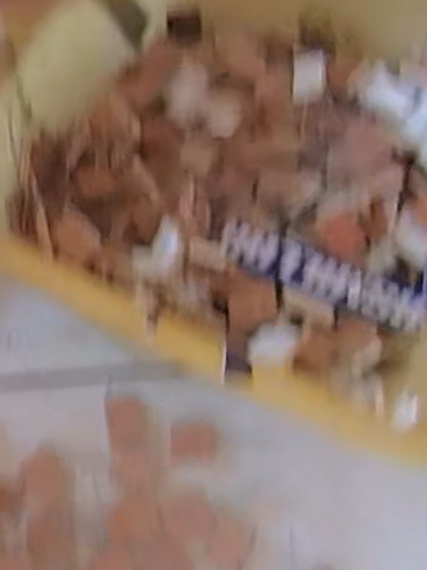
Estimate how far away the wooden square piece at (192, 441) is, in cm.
42.5
